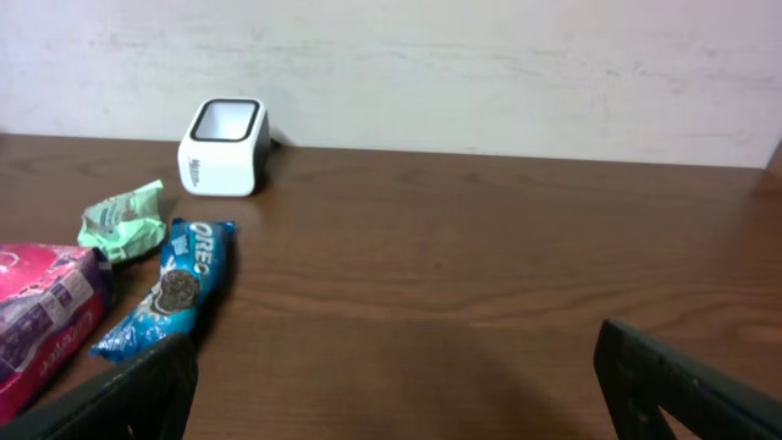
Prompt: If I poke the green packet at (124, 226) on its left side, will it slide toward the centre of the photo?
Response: yes

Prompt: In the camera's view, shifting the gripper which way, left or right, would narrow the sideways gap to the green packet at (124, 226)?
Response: left

